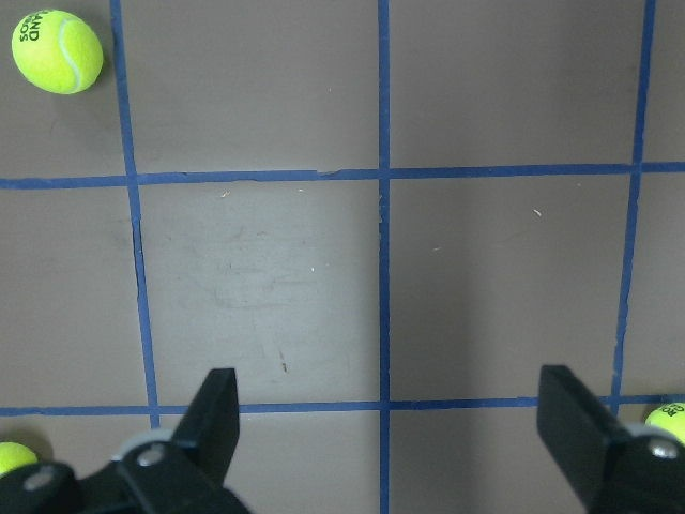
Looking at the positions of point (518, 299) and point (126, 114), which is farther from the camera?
point (518, 299)

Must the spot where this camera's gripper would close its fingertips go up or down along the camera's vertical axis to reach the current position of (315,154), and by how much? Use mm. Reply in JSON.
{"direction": "up", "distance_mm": 133}

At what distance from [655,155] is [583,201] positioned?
0.257 ft

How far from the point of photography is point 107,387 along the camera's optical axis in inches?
20.25

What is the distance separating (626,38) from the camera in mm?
453

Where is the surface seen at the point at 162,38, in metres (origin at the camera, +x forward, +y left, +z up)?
(0.450, 0.170, 0.196)

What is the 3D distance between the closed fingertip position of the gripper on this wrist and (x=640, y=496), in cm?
8.4

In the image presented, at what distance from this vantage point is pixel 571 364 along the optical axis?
1.683 ft

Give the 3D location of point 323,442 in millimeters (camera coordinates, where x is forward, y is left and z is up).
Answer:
(528, 29, -198)

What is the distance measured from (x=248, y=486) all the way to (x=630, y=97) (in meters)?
0.546

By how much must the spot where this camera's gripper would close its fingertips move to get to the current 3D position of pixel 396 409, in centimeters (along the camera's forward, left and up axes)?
(36.2, -3.6, -12.2)

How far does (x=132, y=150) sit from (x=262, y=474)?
35.7cm

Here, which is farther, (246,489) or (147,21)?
(246,489)

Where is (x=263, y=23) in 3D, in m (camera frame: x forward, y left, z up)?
(0.449, 0.078, 0.209)

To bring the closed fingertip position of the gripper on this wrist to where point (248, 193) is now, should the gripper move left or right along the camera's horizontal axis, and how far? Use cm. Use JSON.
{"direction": "left", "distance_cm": 10.9}

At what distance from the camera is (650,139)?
1.544 feet

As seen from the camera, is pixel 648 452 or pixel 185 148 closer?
pixel 648 452

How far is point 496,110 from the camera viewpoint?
46.4 cm

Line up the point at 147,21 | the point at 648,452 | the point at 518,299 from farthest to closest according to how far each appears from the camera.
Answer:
the point at 518,299 → the point at 147,21 → the point at 648,452

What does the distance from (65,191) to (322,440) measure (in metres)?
0.356

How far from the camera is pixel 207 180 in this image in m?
0.475

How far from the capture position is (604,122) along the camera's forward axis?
18.39 inches

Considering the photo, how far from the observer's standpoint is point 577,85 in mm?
461

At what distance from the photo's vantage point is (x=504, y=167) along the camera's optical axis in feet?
1.556

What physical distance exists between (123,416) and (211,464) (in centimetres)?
46.8

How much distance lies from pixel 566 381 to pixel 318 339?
390 millimetres

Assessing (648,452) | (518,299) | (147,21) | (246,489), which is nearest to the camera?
(648,452)
